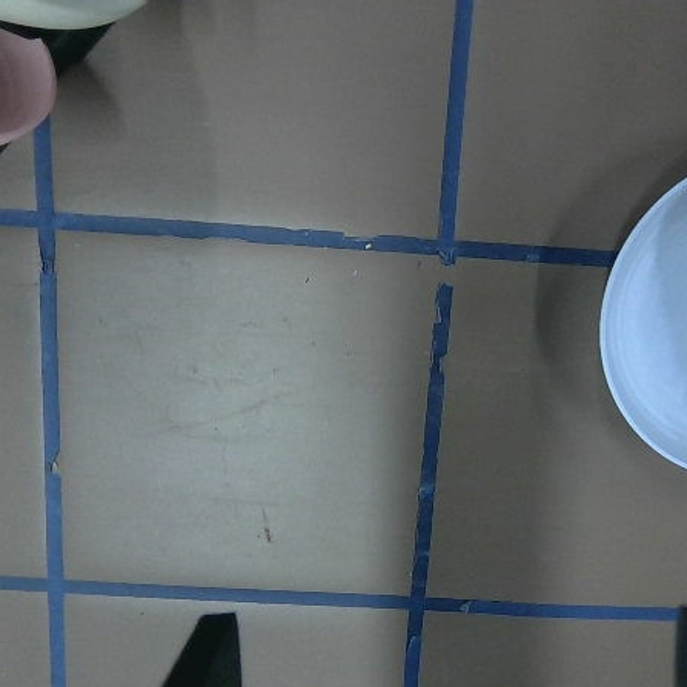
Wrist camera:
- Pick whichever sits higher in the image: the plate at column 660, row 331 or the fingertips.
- the plate at column 660, row 331
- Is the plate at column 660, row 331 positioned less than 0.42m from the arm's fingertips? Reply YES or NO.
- YES
